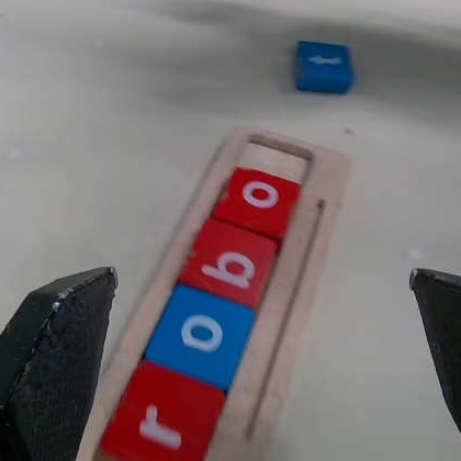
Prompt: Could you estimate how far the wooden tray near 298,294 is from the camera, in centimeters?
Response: 16.8cm

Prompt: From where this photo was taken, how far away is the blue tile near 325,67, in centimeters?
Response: 23.1cm

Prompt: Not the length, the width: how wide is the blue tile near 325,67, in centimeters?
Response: 3.2cm

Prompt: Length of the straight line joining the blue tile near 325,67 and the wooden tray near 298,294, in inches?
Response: 5.3in

